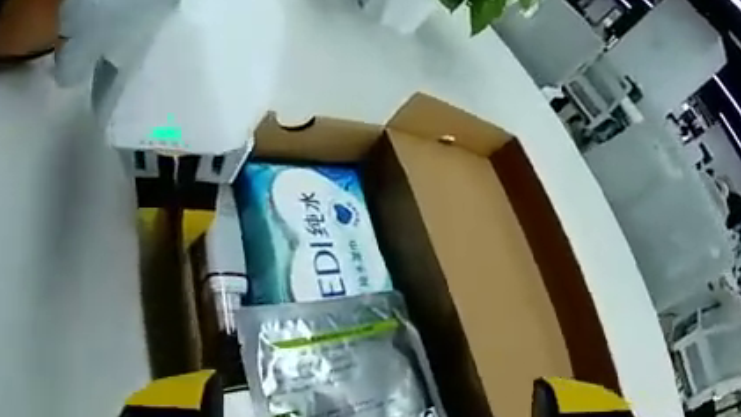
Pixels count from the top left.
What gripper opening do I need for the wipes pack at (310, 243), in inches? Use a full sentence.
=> The wipes pack at (310, 243) is roughly 3.5in across.
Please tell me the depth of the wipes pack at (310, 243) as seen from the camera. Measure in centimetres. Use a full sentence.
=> From the viewpoint of this photo, the wipes pack at (310, 243) is 23.2cm away.
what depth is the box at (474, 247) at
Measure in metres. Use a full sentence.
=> Seen from the camera, the box at (474, 247) lies at a depth of 0.277m.
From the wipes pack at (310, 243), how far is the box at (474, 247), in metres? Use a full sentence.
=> Measured in 3D, the distance from the wipes pack at (310, 243) to the box at (474, 247) is 0.127m.
